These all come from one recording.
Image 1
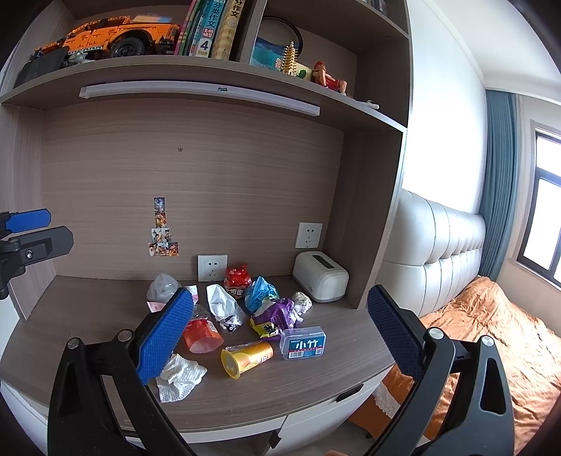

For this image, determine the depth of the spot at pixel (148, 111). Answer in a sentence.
The spot at pixel (148, 111) appears at a camera distance of 38.5 cm.
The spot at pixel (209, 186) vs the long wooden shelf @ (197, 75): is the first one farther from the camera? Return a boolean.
True
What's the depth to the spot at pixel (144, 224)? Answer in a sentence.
The distance between the lens and the spot at pixel (144, 224) is 47.6 cm.
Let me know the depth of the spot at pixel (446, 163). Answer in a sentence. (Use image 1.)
The spot at pixel (446, 163) sits 98.6 cm from the camera.
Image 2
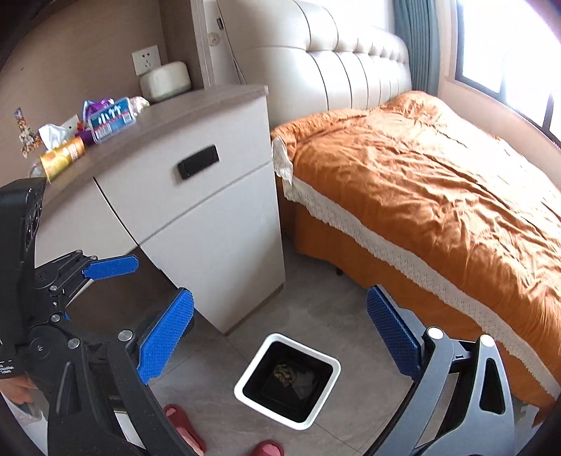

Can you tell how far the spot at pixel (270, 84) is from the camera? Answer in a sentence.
The picture puts the spot at pixel (270, 84) at a depth of 56.7 cm.
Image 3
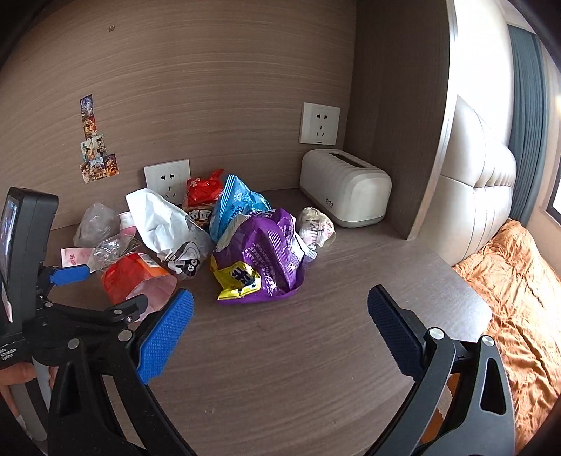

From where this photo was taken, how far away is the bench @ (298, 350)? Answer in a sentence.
The bench @ (298, 350) appears at a camera distance of 17.0 cm.
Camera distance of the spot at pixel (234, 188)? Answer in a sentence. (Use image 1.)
The picture puts the spot at pixel (234, 188) at a depth of 54.2 cm.
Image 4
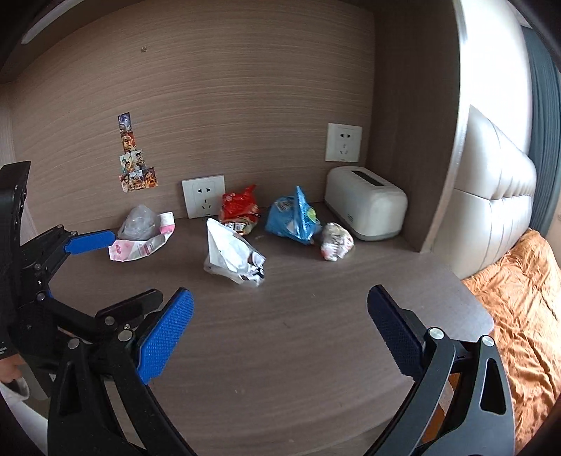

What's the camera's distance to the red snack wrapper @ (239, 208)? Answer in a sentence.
The red snack wrapper @ (239, 208) appears at a camera distance of 37.1 cm.
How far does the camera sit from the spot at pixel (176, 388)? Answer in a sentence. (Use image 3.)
The estimated depth of the spot at pixel (176, 388) from the camera is 12.6 cm.
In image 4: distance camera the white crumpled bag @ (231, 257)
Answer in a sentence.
The estimated depth of the white crumpled bag @ (231, 257) from the camera is 24.5 cm.
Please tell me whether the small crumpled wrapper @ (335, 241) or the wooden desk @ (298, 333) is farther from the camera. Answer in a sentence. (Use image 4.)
Between the wooden desk @ (298, 333) and the small crumpled wrapper @ (335, 241), the one that lies farther from the camera is the small crumpled wrapper.
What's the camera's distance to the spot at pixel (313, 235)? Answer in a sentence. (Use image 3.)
Relative to the camera, the spot at pixel (313, 235) sits at a depth of 27.7 cm.
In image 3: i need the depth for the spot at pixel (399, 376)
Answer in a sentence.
The depth at the spot at pixel (399, 376) is 14.1 cm.
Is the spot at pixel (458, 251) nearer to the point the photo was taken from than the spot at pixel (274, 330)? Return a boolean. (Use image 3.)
False
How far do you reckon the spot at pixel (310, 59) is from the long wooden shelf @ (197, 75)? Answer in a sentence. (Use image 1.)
The spot at pixel (310, 59) and the long wooden shelf @ (197, 75) are 39.6 cm apart.
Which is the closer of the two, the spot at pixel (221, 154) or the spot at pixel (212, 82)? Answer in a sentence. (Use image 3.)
When the spot at pixel (221, 154) and the spot at pixel (212, 82) are compared by distance to the camera, the closer is the spot at pixel (212, 82).
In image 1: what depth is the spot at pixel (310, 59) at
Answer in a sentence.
From the lens, the spot at pixel (310, 59) is about 47.8 cm away.
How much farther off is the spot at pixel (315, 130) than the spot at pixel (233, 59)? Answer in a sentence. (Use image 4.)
The distance from the camera to the spot at pixel (315, 130) exceeds that to the spot at pixel (233, 59) by 11.4 cm.
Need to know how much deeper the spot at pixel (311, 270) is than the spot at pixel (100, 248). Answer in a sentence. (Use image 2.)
Relative to the camera, the spot at pixel (311, 270) is deeper than the spot at pixel (100, 248) by 70.2 cm.
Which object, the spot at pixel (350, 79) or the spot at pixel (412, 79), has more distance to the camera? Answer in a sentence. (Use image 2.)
Given the spot at pixel (350, 79) and the spot at pixel (412, 79), the farther one from the lens is the spot at pixel (412, 79).
